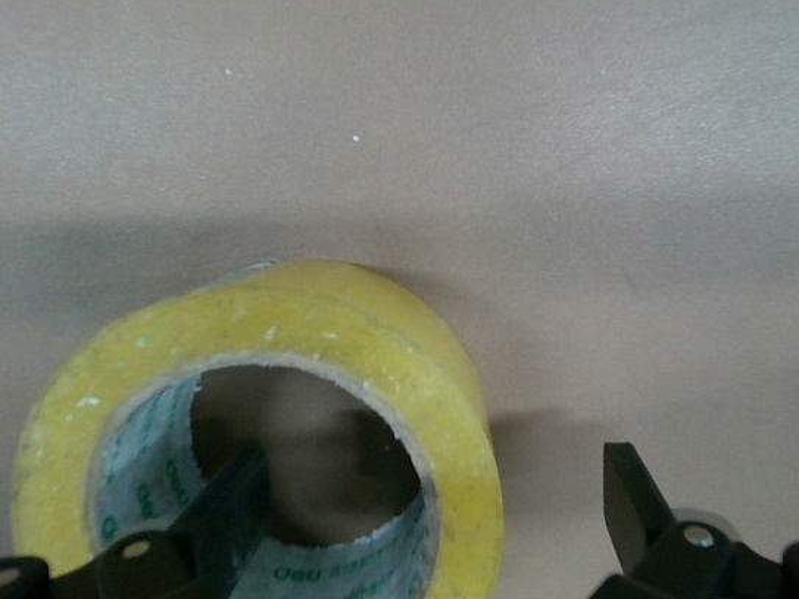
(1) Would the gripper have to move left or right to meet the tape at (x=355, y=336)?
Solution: left
